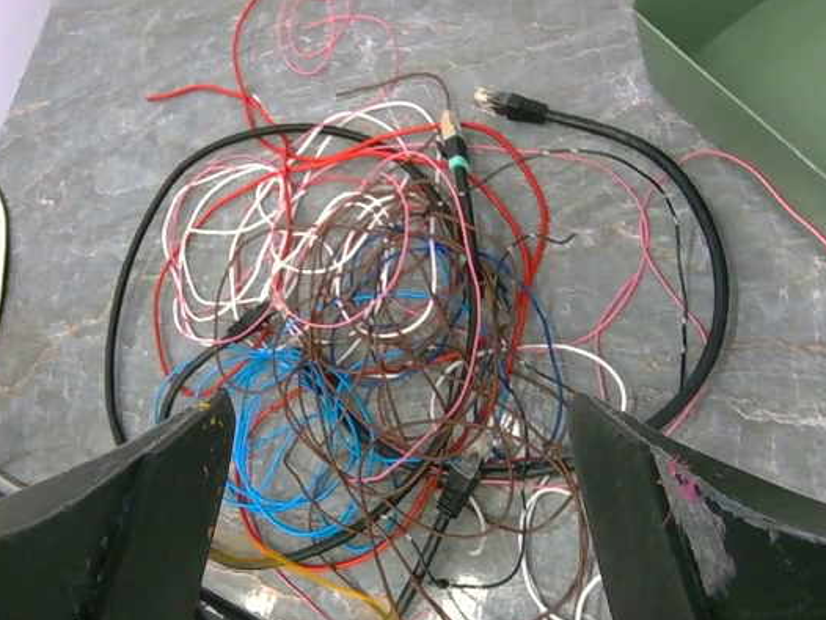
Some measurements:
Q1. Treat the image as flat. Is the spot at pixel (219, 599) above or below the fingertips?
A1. below

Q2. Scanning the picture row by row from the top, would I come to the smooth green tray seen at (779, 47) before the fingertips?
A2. yes

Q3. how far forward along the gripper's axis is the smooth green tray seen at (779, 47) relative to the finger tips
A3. 21.2 centimeters

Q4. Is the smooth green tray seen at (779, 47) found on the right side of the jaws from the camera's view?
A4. yes

